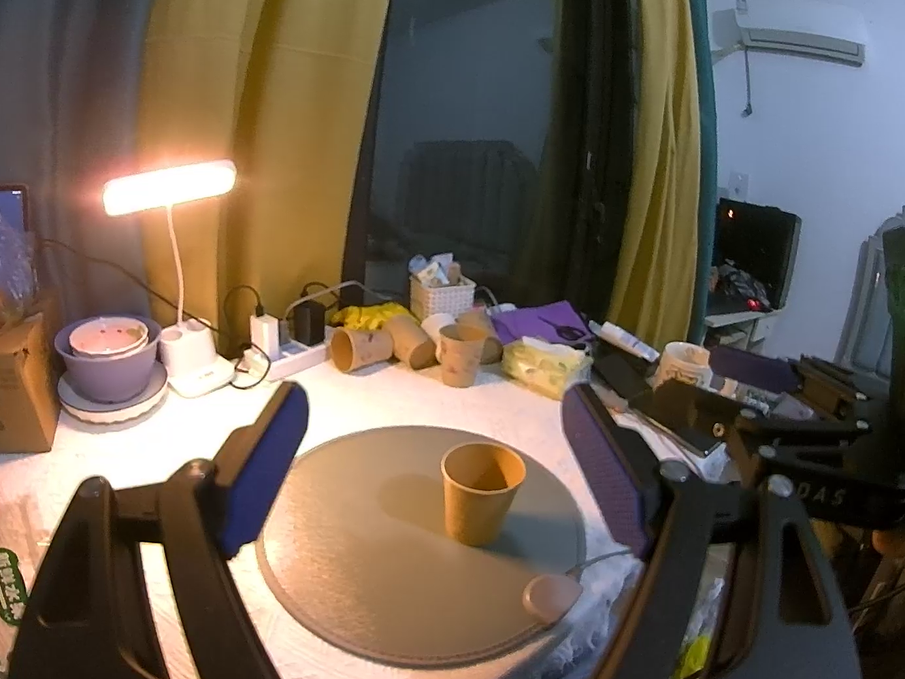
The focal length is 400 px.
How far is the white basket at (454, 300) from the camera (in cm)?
73.8
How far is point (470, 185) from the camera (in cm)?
100.2
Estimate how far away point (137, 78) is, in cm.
35.6
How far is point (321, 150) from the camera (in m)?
0.58
